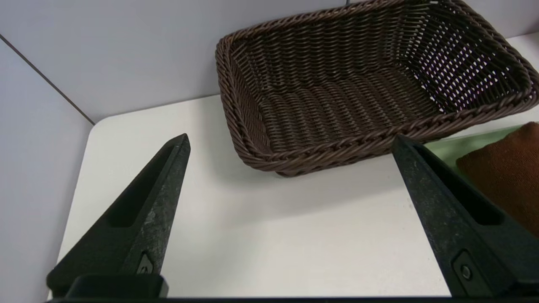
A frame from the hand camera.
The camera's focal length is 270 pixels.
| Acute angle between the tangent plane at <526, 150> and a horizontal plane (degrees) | 29 deg |
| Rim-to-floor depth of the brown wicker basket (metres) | 0.09m |
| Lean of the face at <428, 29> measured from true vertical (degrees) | 11 deg |
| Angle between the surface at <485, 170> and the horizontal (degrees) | 74 deg |
